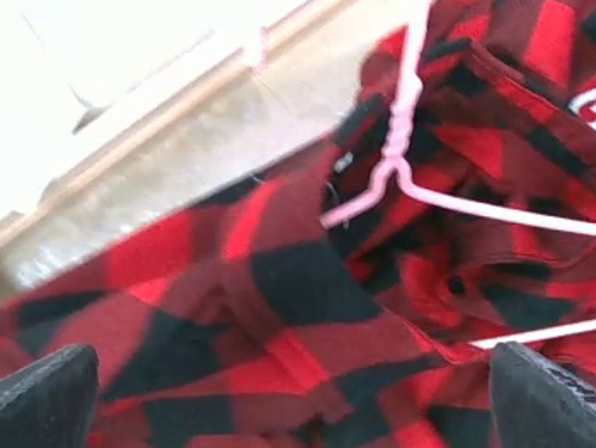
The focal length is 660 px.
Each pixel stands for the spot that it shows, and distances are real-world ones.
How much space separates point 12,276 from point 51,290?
0.144 m

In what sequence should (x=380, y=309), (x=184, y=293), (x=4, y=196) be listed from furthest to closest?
(x=4, y=196) → (x=184, y=293) → (x=380, y=309)

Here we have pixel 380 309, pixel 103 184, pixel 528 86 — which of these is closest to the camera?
pixel 380 309

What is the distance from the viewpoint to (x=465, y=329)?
348 millimetres

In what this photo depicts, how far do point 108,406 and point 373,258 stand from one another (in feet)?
0.514

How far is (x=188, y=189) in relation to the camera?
0.400 metres

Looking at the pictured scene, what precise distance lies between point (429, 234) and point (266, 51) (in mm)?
146

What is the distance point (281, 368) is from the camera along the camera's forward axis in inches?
10.26

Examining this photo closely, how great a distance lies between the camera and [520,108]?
0.333 metres

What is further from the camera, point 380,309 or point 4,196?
point 4,196

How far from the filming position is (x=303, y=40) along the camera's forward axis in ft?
1.357

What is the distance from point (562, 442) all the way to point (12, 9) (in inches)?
16.60

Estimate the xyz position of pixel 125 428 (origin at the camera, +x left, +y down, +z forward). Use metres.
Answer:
(0.073, 0.087, 0.282)

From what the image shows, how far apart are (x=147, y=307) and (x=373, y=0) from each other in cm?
25.6

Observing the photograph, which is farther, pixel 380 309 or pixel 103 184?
pixel 103 184

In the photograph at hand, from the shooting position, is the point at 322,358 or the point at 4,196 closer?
the point at 322,358

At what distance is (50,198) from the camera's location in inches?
14.85

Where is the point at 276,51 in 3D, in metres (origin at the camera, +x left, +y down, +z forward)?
(0.012, -0.104, 0.408)

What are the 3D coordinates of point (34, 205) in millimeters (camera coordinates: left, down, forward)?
(138, -10, 354)

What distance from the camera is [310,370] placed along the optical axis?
0.851ft

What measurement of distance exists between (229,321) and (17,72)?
24.4cm

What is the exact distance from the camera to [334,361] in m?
0.256

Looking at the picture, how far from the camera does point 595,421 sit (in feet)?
0.311
